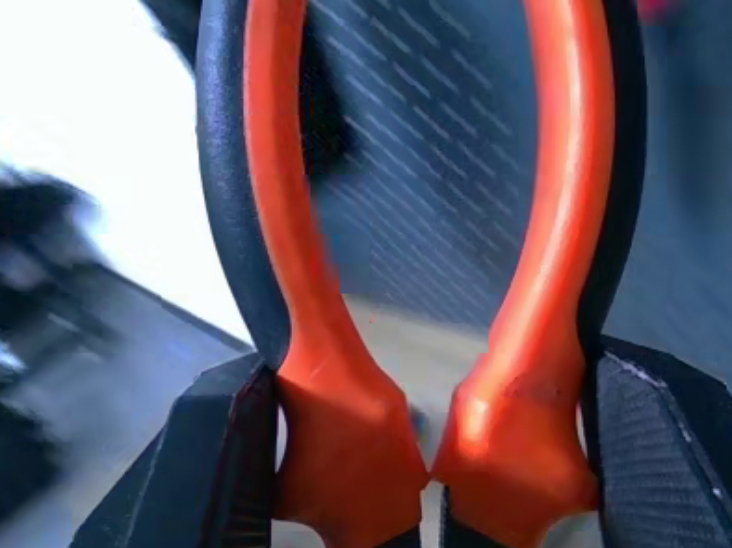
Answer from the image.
### Find the distance between point (259, 391) and the camera. Reply in plain English.
The range from the camera to point (259, 391) is 8.3 cm.

### Point (588, 179) is how far from the camera? Reply in plain English.
The depth at point (588, 179) is 8.5 cm.

### Tell me how far into the scene point (545, 509) sits, measured from the camera. Reply in plain English.
The camera is separated from point (545, 509) by 8.4 cm.

### Are the camera and point (580, 188) more than 4 cm apart?
Yes

